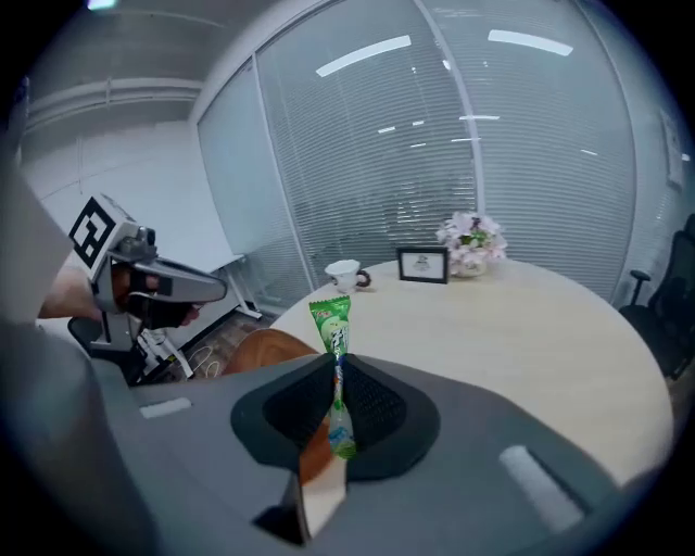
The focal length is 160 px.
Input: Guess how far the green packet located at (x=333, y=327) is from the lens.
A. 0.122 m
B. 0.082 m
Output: A.
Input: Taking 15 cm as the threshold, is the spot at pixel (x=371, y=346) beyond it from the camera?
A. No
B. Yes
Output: B.
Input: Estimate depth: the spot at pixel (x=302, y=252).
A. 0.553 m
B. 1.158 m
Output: B.
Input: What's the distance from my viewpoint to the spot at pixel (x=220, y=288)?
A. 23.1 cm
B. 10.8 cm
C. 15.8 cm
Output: C.
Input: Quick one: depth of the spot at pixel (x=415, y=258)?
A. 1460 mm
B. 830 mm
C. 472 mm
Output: C.
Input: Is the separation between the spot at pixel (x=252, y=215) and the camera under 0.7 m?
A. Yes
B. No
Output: B.
